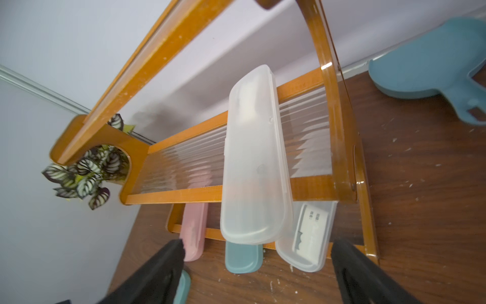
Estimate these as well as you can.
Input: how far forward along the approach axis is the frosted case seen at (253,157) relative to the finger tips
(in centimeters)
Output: The forward distance from the fingertips along the tool axis to the frosted case seen at (253,157) is 8.8 cm.
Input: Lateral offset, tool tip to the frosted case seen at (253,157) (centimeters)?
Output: The side offset from the fingertips to the frosted case seen at (253,157) works out to 0.4 cm to the right.
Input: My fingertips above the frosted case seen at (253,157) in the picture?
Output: No.
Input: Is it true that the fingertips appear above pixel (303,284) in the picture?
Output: Yes.
